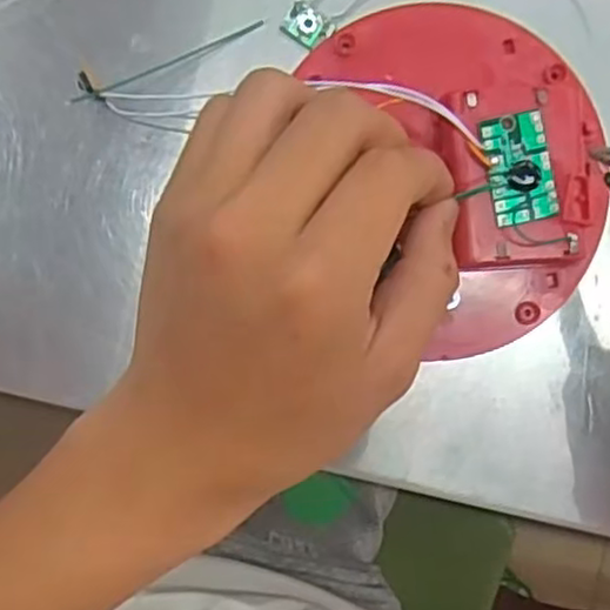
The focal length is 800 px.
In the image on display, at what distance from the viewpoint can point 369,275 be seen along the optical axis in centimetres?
21.7

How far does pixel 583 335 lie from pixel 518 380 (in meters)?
0.093

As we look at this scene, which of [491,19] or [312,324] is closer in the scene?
[312,324]

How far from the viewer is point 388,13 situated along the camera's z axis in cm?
29.0

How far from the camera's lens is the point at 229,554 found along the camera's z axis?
1.351 feet

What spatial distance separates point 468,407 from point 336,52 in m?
0.137

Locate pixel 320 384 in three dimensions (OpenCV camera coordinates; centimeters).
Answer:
(0.4, 2.2, 22.0)

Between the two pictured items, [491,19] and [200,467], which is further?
[491,19]

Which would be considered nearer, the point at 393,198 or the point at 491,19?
the point at 393,198

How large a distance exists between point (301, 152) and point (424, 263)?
56 mm

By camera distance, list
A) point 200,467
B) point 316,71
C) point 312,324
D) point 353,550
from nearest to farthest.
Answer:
point 312,324 → point 200,467 → point 316,71 → point 353,550

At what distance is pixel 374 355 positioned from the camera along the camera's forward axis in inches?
9.31

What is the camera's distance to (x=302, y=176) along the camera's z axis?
0.726 ft

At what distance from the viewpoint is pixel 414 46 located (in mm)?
290

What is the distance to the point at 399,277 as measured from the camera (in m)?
0.250

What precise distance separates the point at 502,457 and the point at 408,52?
152 mm

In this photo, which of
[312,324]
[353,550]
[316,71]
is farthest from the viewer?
[353,550]

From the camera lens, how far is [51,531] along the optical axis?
238mm

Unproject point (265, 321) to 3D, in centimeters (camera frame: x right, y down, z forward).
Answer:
(-1.0, 0.4, 20.8)

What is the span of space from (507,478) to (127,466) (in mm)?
141

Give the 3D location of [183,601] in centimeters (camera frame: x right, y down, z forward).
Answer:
(-5.7, 13.9, 36.8)

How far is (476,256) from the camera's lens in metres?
0.273
